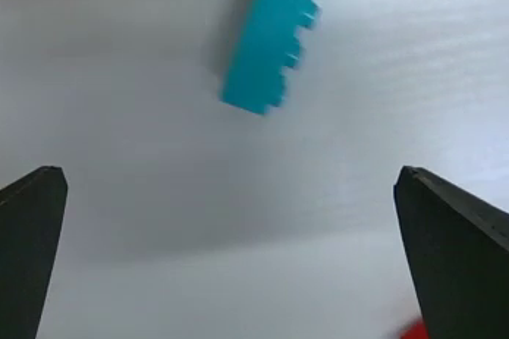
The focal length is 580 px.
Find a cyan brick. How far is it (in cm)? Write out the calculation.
Pixel: (273, 24)
Edge pixels: (246, 16), (297, 34)
Apparent span = sqrt((297 - 246)^2 + (34 - 16)^2) = 54 px
Actual span: about 1.9 cm
Depth = focal length * actual span / apparent span = 580 * 1.9 / 54 = 20.4 cm
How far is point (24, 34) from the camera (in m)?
0.241
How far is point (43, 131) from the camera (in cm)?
25.1
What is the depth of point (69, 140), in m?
0.252
